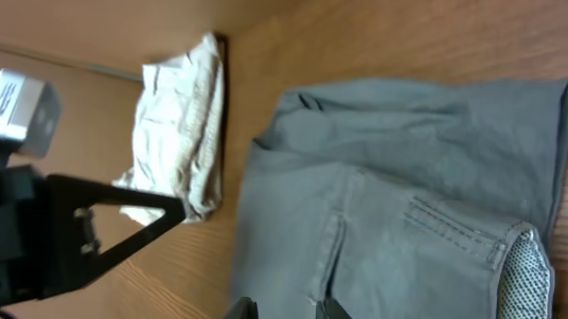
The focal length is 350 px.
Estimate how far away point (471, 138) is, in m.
0.20
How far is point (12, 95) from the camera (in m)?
0.20
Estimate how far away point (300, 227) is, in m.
0.28
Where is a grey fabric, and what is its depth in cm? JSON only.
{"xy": [376, 148], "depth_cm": 24.5}
